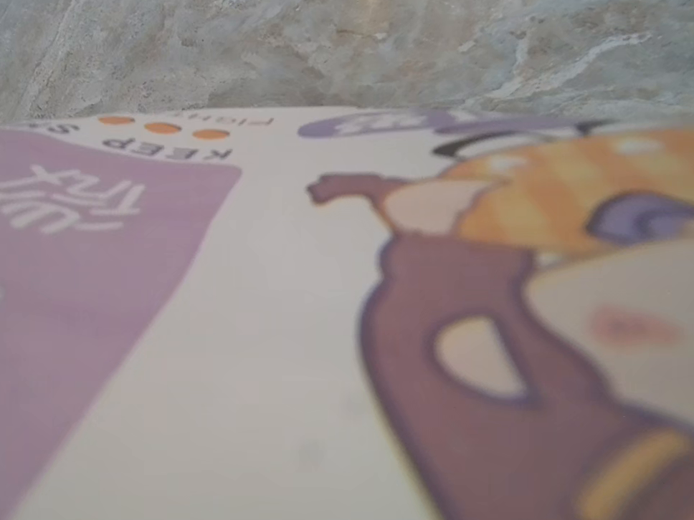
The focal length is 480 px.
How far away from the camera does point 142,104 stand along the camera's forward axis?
334 mm

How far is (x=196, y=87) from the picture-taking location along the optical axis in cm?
33.9

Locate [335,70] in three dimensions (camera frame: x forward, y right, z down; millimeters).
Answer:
(341, -11, -120)

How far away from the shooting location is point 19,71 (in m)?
0.35

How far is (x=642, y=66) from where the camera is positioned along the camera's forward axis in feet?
1.11

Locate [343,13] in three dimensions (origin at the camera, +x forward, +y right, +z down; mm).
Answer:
(360, -6, -163)

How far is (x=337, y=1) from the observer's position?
0.36m

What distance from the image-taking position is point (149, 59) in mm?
350

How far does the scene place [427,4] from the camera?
1.183ft

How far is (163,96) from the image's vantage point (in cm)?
33.7

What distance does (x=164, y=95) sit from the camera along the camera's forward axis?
1.105 feet

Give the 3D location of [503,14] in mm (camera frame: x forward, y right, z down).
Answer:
(355, 94, -147)
